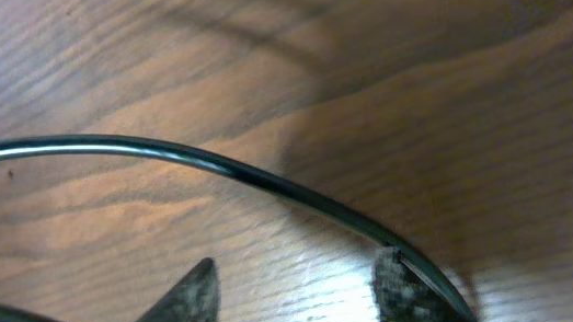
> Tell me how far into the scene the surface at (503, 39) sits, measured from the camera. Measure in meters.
Approximately 0.104 m
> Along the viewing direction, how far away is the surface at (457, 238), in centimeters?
Approximately 11.1 cm
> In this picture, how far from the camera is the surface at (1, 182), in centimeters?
Approximately 18.4 cm
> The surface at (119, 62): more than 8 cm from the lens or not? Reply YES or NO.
YES
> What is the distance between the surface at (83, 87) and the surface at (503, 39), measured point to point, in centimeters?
Approximately 16.6 cm
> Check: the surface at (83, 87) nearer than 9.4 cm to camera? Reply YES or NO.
NO
